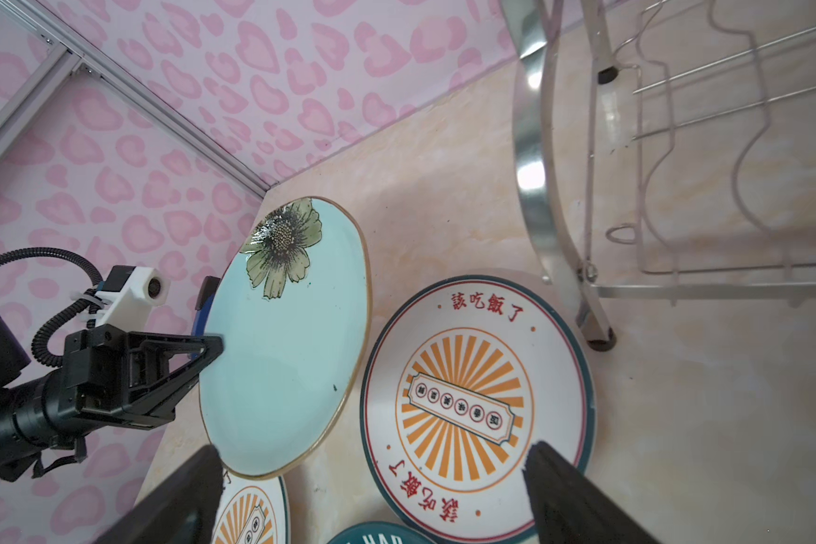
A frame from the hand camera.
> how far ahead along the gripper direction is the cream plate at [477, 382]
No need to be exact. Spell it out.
twelve centimetres
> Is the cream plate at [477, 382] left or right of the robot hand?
right
